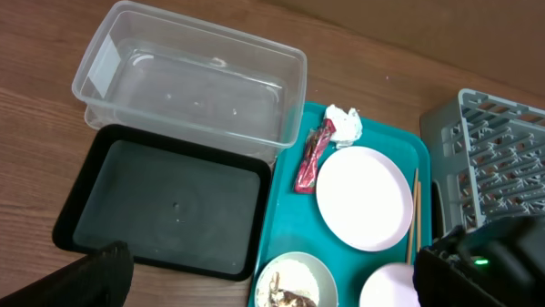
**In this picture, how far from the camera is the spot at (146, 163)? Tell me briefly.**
About 47.0 centimeters from the camera.

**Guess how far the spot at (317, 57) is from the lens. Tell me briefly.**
63.7 centimeters, roughly.

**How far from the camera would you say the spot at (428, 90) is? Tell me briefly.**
It's roughly 68.3 centimeters from the lens.

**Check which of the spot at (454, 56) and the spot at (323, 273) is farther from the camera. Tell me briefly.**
Looks like the spot at (454, 56).

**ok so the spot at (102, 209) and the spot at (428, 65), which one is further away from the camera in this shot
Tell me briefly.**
It would be the spot at (428, 65).

